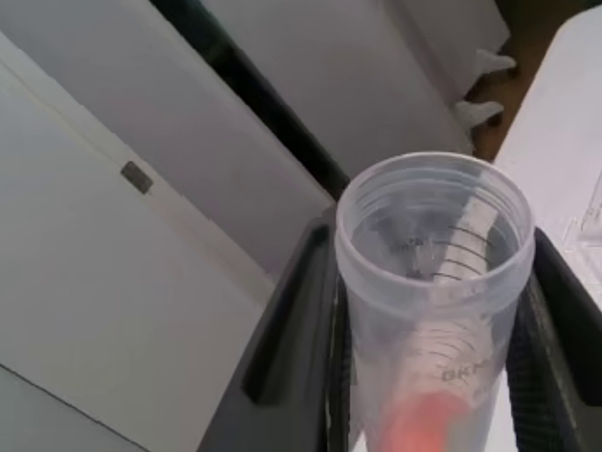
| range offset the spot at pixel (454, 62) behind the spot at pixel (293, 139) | 0.5 metres |
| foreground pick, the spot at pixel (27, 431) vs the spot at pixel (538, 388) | the spot at pixel (538, 388) |
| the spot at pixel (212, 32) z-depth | 1.5 metres |
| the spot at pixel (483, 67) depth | 2.2 metres |
